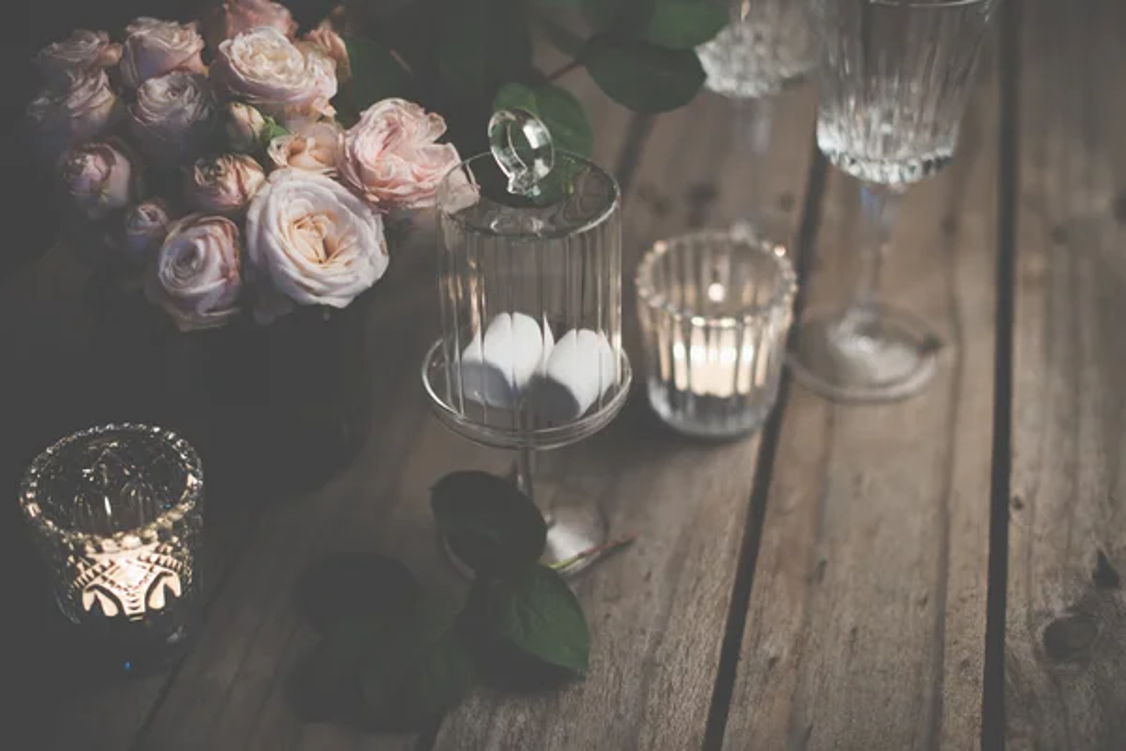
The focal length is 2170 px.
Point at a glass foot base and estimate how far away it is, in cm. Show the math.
Location: (562, 537)
Endpoints: (455, 566), (605, 526)
Apparent size = sqrt((605 - 455)^2 + (566 - 526)^2) = 155 px
Actual size: about 6.2 cm
Distance = focal length * actual size / apparent size = 2170 * 6.2 / 155 = 86.8 cm
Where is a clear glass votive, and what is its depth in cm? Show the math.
Location: (121, 537)
Endpoints: (100, 427), (147, 667)
Apparent size = sqrt((147 - 100)^2 + (667 - 427)^2) = 245 px
Actual size: about 9.1 cm
Distance = focal length * actual size / apparent size = 2170 * 9.1 / 245 = 80.6 cm
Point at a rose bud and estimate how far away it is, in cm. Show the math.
Location: (314, 239)
Endpoints: (256, 196), (372, 284)
Apparent size = sqrt((372 - 256)^2 + (284 - 196)^2) = 146 px
Actual size: about 5.1 cm
Distance = focal length * actual size / apparent size = 2170 * 5.1 / 146 = 75.8 cm
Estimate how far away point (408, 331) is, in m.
0.97
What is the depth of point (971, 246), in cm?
102.6
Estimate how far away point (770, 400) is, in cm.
92.4
